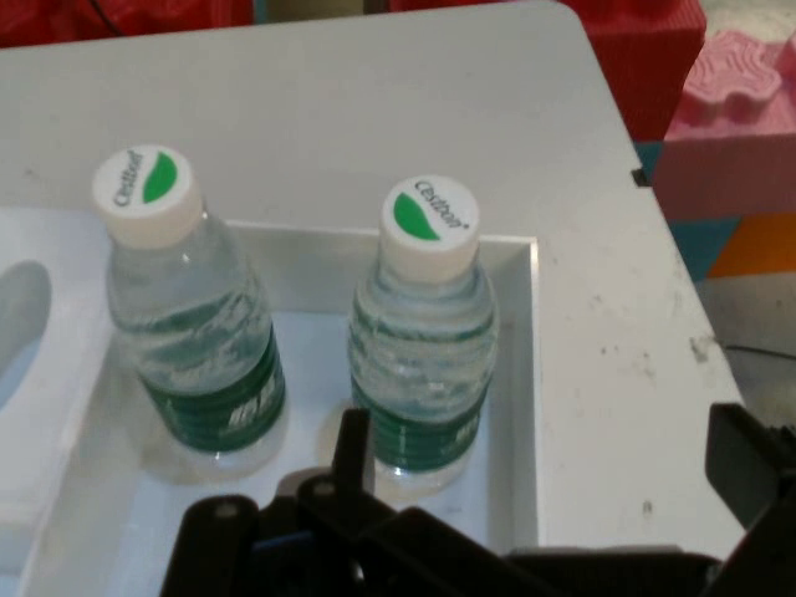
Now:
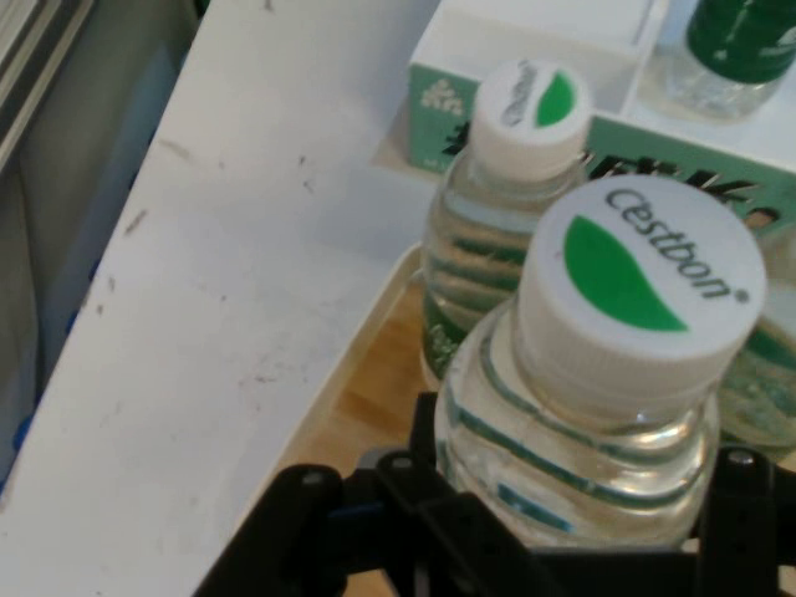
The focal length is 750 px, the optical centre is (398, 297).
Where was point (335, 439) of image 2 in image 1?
out of view
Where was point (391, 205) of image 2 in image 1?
out of view
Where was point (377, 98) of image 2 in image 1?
out of view
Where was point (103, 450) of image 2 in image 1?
out of view
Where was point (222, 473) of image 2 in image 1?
out of view
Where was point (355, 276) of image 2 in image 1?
out of view
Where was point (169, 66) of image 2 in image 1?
out of view
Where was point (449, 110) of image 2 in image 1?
out of view
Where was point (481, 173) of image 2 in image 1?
moved
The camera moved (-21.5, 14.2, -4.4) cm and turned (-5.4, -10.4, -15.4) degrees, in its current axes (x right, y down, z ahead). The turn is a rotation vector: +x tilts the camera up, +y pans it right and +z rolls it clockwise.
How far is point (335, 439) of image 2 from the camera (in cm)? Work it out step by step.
In image 1: out of view, so can't triangulate
Depth by eye: about 36.0 cm
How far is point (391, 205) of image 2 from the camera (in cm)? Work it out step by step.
In image 1: out of view, so can't triangulate
Depth by eye: about 42.9 cm
